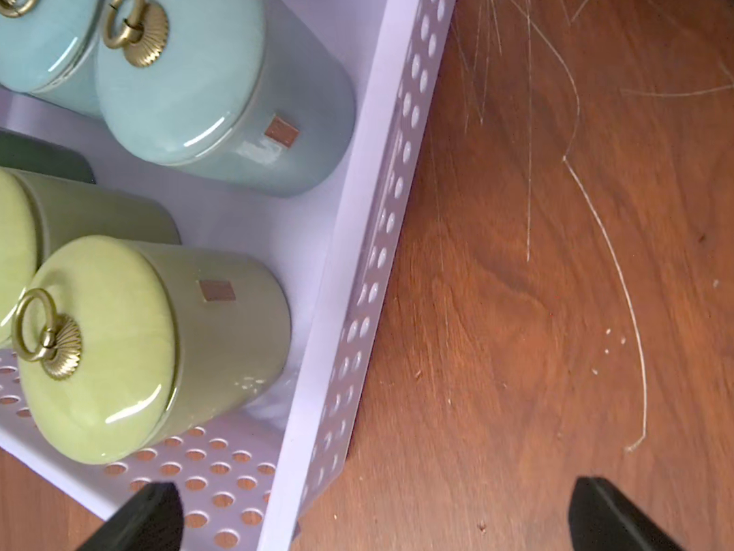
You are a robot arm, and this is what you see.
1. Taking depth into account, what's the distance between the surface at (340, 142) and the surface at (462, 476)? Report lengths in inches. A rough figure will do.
Approximately 6 in
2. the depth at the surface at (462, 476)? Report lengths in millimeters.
Approximately 203 mm
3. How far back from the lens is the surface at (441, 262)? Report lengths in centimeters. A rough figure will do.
Approximately 21 cm
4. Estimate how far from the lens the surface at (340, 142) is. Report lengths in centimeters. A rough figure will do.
Approximately 21 cm
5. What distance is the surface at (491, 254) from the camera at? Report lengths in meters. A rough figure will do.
Approximately 0.20 m
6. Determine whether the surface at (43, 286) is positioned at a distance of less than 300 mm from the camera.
Yes
